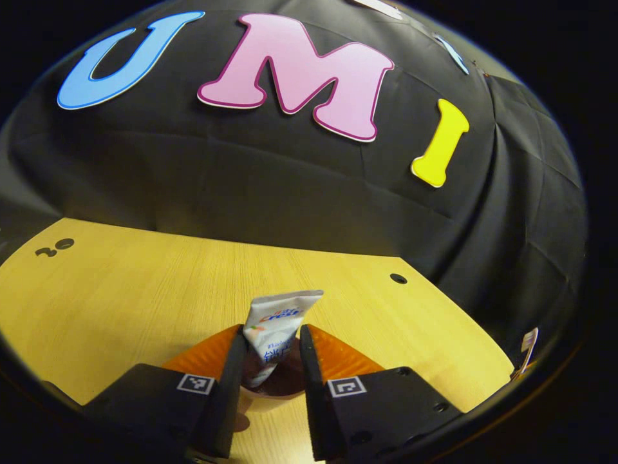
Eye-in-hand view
Input: Which has more distance from the camera: the surface at (229, 272) or the toothpaste located at (274, 328)?
Output: the surface at (229, 272)
Input: How far do you reckon the surface at (229, 272) is from the toothpaste located at (274, 328)?
Output: 267 mm
Input: Report the depth value at the surface at (314, 354).
Output: 100 mm
Input: Give me the depth of the surface at (305, 260).
Output: 477 mm
